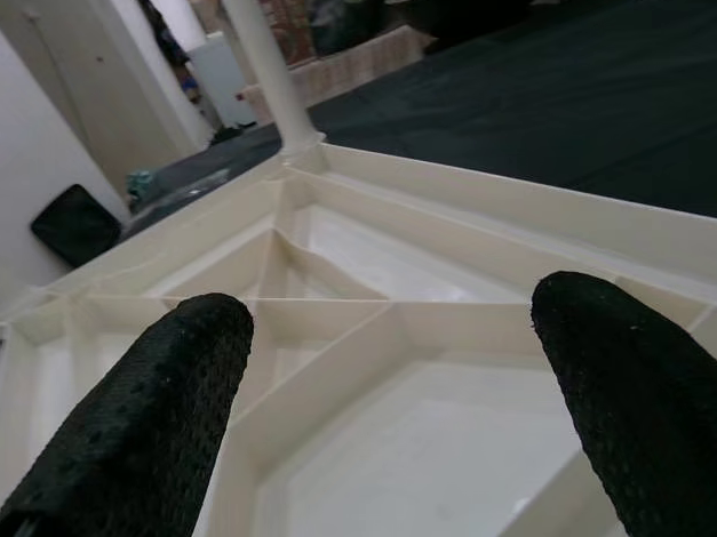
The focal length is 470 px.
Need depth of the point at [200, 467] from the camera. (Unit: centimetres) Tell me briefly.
Its depth is about 7.6 centimeters.

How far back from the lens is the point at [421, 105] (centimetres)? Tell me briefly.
That's 57.4 centimeters.

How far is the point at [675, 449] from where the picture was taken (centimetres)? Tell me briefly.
The camera is 6.0 centimeters from the point at [675, 449].

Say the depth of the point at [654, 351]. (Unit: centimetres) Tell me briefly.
6.7 centimeters.

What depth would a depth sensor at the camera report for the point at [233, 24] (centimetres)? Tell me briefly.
Roughly 44.1 centimeters.

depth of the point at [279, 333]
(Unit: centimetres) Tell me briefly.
It's 26.4 centimeters away.

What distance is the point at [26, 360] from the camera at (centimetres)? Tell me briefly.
It's roughly 35.1 centimeters from the lens.

